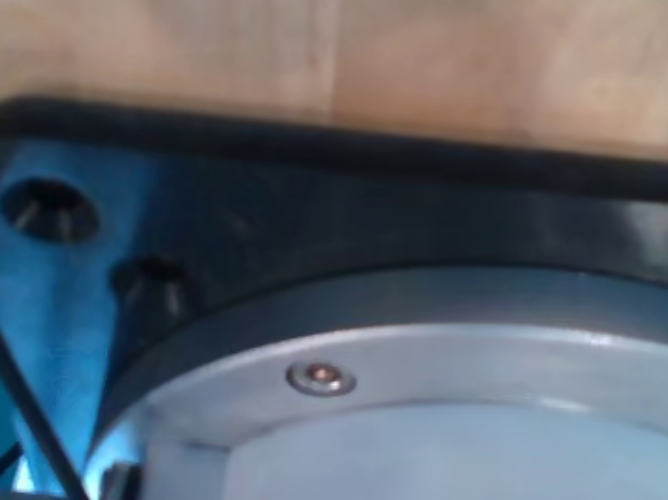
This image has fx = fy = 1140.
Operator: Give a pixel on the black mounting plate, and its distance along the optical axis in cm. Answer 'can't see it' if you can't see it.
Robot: column 441, row 209, 13.5 cm
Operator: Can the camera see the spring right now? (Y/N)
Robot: N
